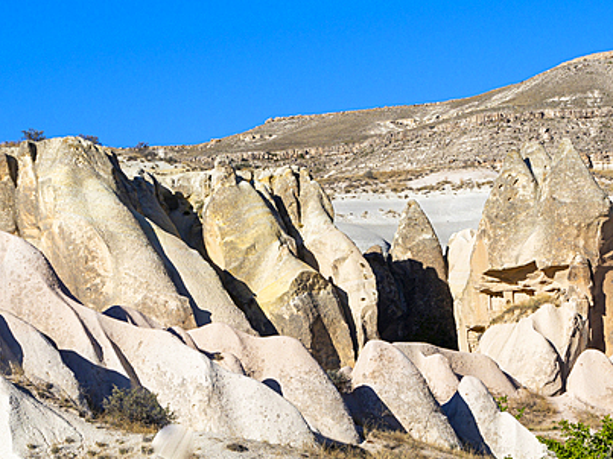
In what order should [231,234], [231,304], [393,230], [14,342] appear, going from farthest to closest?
[393,230]
[231,234]
[231,304]
[14,342]

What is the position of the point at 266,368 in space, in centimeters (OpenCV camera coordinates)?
(-82, 288, 2307)

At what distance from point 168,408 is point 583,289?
21365 millimetres

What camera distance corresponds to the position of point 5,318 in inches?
831

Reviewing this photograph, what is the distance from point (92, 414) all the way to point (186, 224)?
24.5 meters

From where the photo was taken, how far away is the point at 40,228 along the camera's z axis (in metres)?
37.1

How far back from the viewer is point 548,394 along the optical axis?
34.6m

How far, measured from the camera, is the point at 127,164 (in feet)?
159

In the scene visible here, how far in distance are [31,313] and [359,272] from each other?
20785 millimetres

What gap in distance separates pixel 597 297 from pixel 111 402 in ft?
76.5

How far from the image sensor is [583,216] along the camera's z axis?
1531 inches

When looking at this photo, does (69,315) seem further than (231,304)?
No

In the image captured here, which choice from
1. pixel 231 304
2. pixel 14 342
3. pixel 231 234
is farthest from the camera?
pixel 231 234

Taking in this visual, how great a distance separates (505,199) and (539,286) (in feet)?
13.2

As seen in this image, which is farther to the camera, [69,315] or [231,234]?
[231,234]

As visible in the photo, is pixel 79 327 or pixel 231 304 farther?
pixel 231 304

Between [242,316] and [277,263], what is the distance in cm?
745

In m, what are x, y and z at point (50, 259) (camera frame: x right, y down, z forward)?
(-8.13, 0.96, 35.80)

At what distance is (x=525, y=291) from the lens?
130ft

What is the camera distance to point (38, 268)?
2373 centimetres

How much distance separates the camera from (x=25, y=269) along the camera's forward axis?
2360 centimetres

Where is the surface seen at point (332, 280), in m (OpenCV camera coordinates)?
(0.97, 1.93, 42.18)

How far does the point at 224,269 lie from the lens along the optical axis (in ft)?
135
